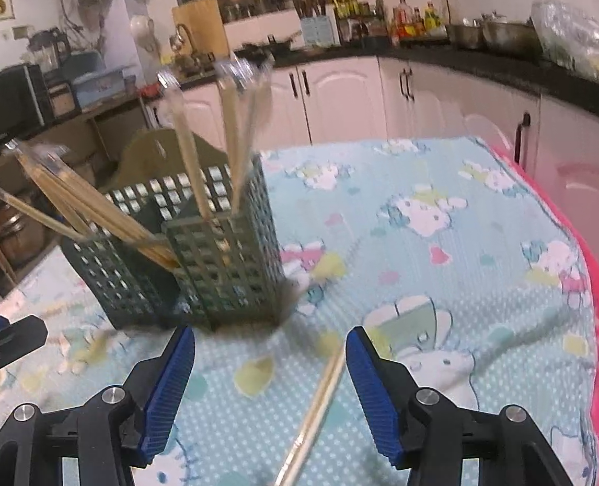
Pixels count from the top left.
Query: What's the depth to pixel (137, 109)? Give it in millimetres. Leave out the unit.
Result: 1480
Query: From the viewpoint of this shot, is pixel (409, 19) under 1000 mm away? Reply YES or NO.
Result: NO.
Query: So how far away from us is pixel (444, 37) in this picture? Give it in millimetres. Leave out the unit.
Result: 901
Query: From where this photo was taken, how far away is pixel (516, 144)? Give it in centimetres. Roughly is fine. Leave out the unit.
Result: 45
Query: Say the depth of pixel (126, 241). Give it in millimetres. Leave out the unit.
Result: 215
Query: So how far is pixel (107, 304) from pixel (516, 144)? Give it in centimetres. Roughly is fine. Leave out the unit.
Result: 63
